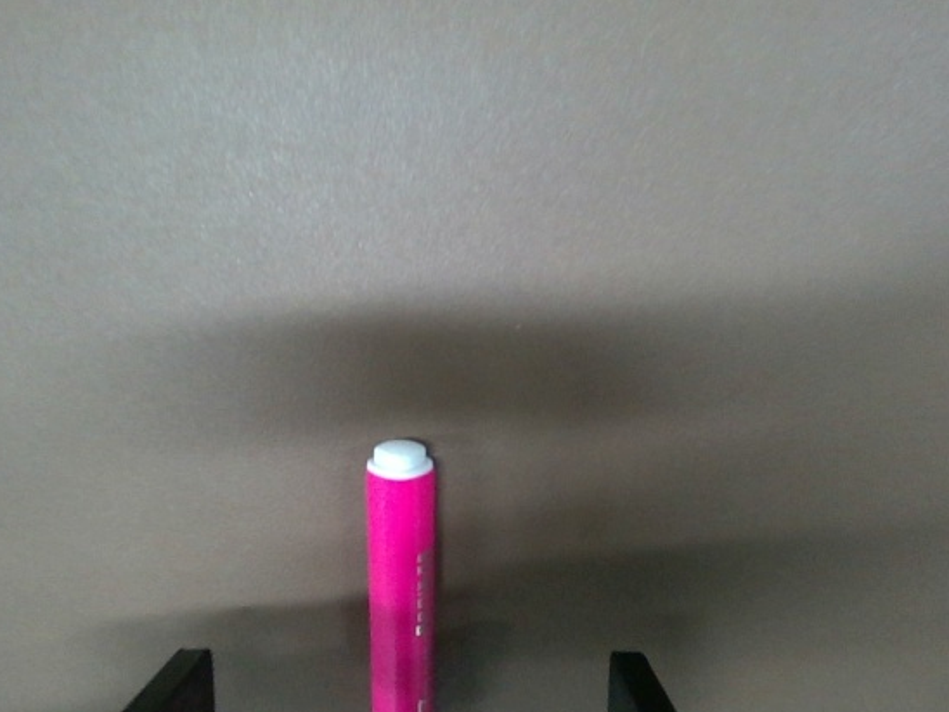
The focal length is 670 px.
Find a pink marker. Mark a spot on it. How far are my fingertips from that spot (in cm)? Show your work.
Where the fingertips would meet: at (413, 666), depth ≈ 16.4 cm
Pink marker: at (399, 629), depth ≈ 15.6 cm
Ahead = object depth - fingertip depth = 15.6 - 16.4 = -0.8 cm
Right of the fingertips ≈ -0.3 cm
Down from the fingertips ≈ -1.2 cm
Straight-line distance = √(ahead² + right² + down²) = √((-0.8)² + (-0.3)² + (-1.2)²) = 1.5 cm
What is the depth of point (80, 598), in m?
0.161
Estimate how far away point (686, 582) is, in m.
0.169
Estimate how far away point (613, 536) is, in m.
0.165
